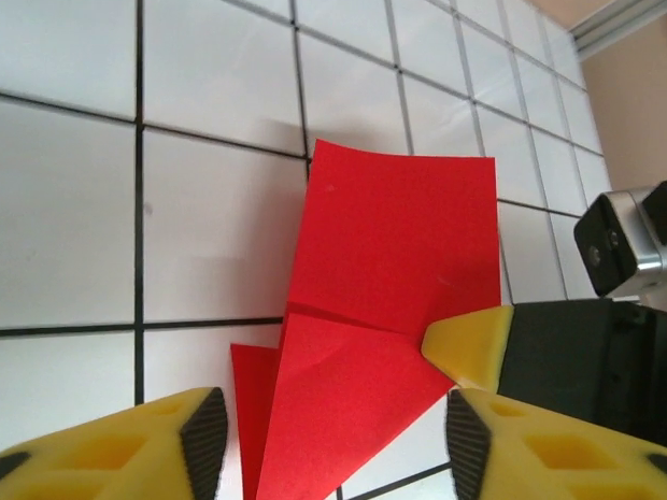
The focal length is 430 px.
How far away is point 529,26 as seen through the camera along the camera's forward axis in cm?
54.5

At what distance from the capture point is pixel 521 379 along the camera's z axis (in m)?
0.150

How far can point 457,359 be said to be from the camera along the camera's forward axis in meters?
0.166

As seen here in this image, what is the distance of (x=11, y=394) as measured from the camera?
0.513ft

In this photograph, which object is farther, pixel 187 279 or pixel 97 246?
pixel 187 279

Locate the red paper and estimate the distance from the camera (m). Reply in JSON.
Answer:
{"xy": [402, 239], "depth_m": 0.208}

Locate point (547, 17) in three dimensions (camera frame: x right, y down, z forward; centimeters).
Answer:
(29.7, -32.3, 58.9)

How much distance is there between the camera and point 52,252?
0.175m

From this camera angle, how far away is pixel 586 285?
1.511 ft

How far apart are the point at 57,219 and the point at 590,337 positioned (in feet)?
0.708

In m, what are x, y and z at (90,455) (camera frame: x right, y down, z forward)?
(-0.041, 0.035, 0.071)

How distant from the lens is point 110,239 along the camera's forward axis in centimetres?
19.0

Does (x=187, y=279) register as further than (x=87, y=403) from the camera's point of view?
Yes

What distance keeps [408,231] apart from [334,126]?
11.7 cm

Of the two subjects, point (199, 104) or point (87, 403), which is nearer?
point (87, 403)

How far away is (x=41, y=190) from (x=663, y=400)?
0.823 feet

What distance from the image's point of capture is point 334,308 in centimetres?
18.9

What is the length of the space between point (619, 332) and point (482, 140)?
284 millimetres
